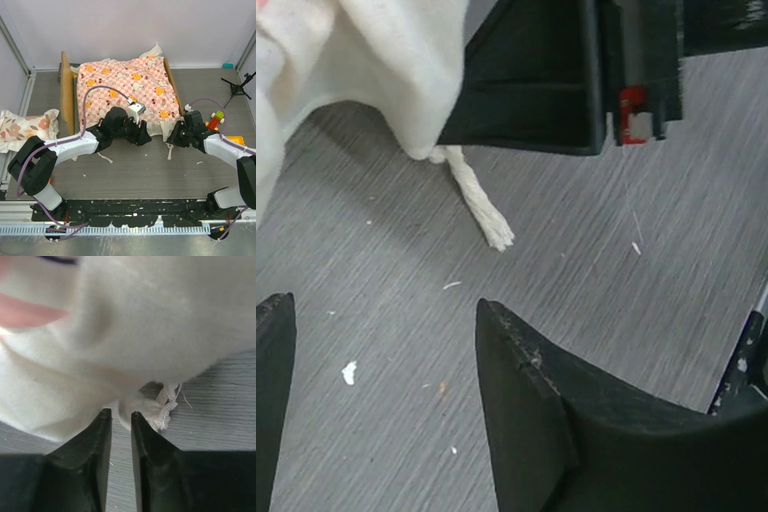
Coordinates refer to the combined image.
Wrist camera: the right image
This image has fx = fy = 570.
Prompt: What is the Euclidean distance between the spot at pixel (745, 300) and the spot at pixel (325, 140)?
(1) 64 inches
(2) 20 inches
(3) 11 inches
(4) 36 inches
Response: (3) 11 inches

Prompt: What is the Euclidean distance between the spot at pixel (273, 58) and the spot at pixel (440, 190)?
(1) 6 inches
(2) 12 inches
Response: (1) 6 inches

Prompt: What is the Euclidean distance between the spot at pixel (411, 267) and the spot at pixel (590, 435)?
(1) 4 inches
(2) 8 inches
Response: (2) 8 inches

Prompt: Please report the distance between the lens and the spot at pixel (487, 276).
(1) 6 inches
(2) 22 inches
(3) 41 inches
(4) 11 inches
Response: (4) 11 inches

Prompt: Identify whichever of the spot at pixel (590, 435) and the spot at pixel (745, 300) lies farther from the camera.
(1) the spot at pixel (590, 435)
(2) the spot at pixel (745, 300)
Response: (2) the spot at pixel (745, 300)

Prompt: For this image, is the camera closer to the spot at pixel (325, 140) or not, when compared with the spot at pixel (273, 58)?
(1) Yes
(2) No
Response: (2) No

